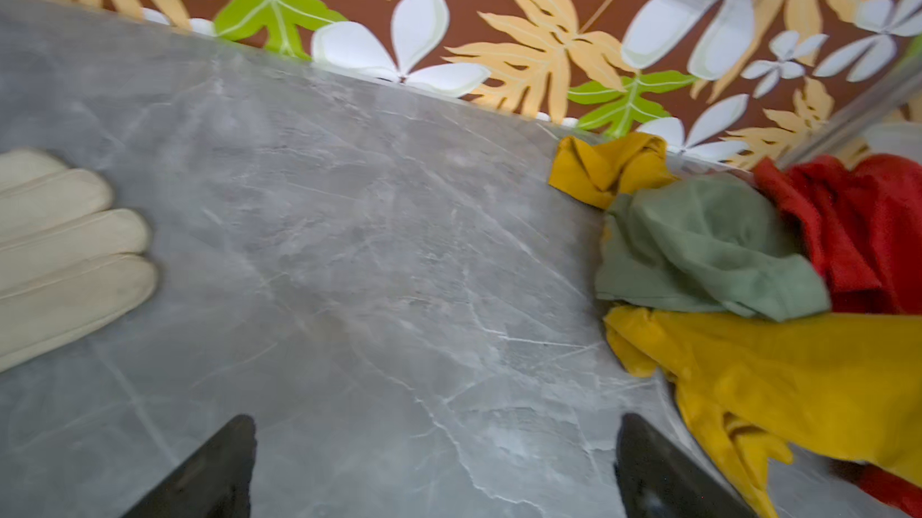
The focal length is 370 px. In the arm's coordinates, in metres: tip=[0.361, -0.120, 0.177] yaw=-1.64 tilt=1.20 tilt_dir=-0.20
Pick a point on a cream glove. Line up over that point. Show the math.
Cream glove: at (19, 254)
Where the gripper would land: (337, 515)
Error right in the image ≈ -0.209 m
Error up in the image ≈ 0.113 m
Image right, in the arm's axes = (cos(yaw), sin(yaw)) = (cos(-1.64), sin(-1.64)) = (-0.069, -0.998)
Image up, in the arm's axes = (-sin(yaw), cos(yaw)) = (0.998, -0.069)
Move = error right × image right + error up × image up = -0.209 × (-0.069, -0.998) + 0.113 × (0.998, -0.069) = (0.127, 0.201) m
New position = tip + move = (0.361, -0.120) + (0.127, 0.201) = (0.488, 0.081) m
Distance to move = √(0.127² + 0.201²) = 0.238 m
Lined up already (within 0.02 m)? 0.238 ≥ 0.02, so no
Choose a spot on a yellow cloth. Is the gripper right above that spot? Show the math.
Yellow cloth: at (805, 376)
Where the gripper would land: (337, 515)
Error right in the image ≈ 0.226 m
Error up in the image ≈ 0.051 m
Image right, in the arm's axes = (cos(yaw), sin(yaw)) = (cos(-1.64), sin(-1.64)) = (-0.069, -0.998)
Image up, in the arm's axes = (-sin(yaw), cos(yaw)) = (0.998, -0.069)
Move = error right × image right + error up × image up = 0.226 × (-0.069, -0.998) + 0.051 × (0.998, -0.069) = (0.035, -0.229) m
New position = tip + move = (0.361, -0.120) + (0.035, -0.229) = (0.396, -0.349) m
Distance to move = √(0.035² + (-0.229)²) = 0.232 m
Lined up (within 0.02 m)? 0.232 ≥ 0.02, so no
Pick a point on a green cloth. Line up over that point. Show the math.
Green cloth: at (706, 243)
Where the gripper would land: (337, 515)
Error right in the image ≈ 0.226 m
Error up in the image ≈ 0.145 m
Image right, in the arm's axes = (cos(yaw), sin(yaw)) = (cos(-1.64), sin(-1.64)) = (-0.069, -0.998)
Image up, in the arm's axes = (-sin(yaw), cos(yaw)) = (0.998, -0.069)
Move = error right × image right + error up × image up = 0.226 × (-0.069, -0.998) + 0.145 × (0.998, -0.069) = (0.129, -0.236) m
New position = tip + move = (0.361, -0.120) + (0.129, -0.236) = (0.490, -0.356) m
Distance to move = √(0.129² + (-0.236)²) = 0.269 m
Lined up already (within 0.02 m)? 0.269 ≥ 0.02, so no
